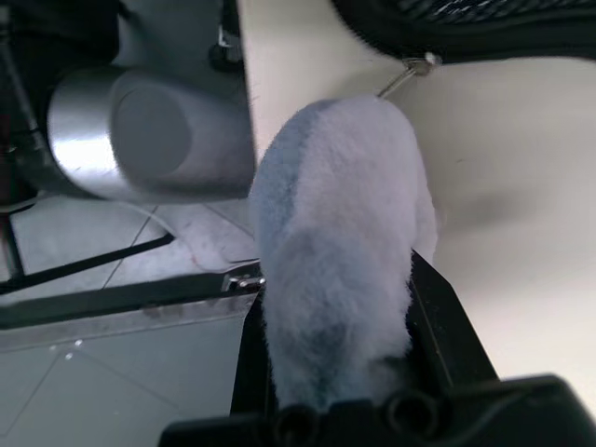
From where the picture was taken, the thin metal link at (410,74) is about 127 millimeters away.
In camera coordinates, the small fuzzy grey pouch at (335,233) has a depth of 62 millimeters.
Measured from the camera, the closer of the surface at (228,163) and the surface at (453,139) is the surface at (453,139).
